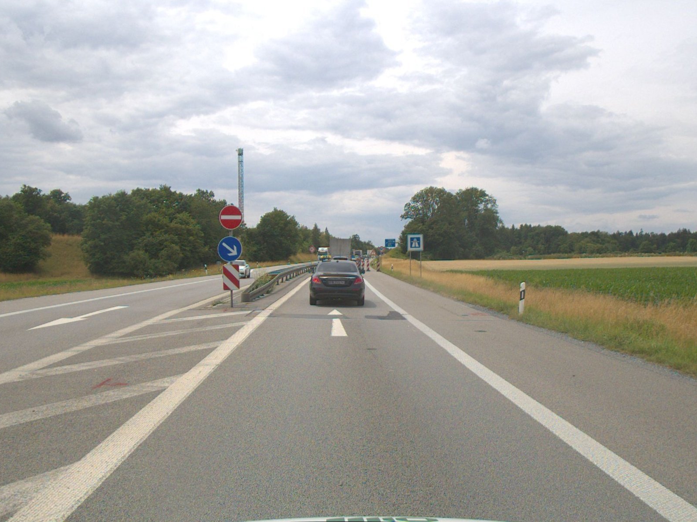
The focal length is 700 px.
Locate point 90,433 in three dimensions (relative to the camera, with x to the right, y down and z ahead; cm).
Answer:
(-223, 142, 606)

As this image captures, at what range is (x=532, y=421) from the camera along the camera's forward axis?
6842 mm

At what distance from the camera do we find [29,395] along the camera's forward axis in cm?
771

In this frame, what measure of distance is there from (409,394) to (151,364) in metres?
4.01

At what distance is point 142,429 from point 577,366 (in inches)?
270

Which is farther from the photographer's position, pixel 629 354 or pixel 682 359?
pixel 629 354

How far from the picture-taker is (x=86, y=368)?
9.62 m

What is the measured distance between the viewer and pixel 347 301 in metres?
22.1

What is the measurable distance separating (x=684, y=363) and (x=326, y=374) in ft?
17.5

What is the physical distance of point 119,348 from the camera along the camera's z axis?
38.9ft

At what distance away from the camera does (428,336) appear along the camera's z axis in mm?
14525

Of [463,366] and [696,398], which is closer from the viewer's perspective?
[696,398]

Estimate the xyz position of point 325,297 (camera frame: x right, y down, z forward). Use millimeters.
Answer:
(-707, 1072, 21816)

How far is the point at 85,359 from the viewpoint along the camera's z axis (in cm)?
1044

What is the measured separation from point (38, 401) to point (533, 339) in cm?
991

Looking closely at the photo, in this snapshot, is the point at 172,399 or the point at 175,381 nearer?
the point at 172,399

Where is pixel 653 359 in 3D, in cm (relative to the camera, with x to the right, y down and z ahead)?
(496, 152, 1149)

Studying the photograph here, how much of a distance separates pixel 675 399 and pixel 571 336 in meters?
7.28

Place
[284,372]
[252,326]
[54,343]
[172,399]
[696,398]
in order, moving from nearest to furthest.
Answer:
[172,399]
[696,398]
[284,372]
[54,343]
[252,326]

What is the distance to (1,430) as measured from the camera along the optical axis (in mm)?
6038

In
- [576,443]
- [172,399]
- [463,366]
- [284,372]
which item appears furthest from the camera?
[463,366]

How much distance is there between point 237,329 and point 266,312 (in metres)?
4.89

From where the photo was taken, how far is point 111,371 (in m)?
9.30
